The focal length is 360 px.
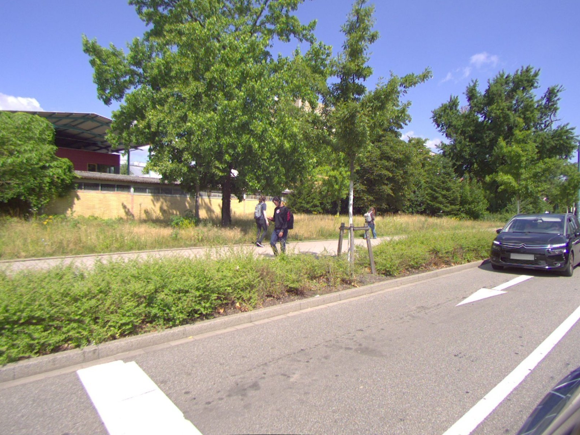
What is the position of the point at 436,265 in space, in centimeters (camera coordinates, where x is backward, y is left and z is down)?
(-1000, -396, 126)

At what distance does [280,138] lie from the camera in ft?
40.8

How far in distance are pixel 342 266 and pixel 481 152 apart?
43735mm

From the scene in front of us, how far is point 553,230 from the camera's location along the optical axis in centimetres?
997

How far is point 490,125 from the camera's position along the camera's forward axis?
47.1 metres

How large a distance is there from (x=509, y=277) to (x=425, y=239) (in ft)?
8.04

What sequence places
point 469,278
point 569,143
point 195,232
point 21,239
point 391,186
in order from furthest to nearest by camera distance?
point 569,143 → point 391,186 → point 195,232 → point 21,239 → point 469,278

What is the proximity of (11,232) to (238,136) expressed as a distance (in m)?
7.57

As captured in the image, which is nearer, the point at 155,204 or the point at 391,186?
the point at 155,204

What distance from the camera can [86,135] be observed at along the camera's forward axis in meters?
43.8

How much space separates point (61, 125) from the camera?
129ft

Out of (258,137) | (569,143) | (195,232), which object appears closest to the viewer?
(195,232)

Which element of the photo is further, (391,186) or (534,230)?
(391,186)

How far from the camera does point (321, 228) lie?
17788 mm

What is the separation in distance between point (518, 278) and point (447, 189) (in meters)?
32.9

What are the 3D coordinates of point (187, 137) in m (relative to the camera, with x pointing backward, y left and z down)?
(-13.42, 3.87, -2.91)

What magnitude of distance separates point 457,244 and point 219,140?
834 cm

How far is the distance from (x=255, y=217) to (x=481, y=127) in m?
41.7

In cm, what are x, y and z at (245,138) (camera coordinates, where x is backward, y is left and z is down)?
(-1281, 161, -273)

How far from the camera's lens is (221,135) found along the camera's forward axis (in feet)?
41.4

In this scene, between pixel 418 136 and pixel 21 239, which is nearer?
pixel 21 239

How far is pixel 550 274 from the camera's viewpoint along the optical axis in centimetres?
953

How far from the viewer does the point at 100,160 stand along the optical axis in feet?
146
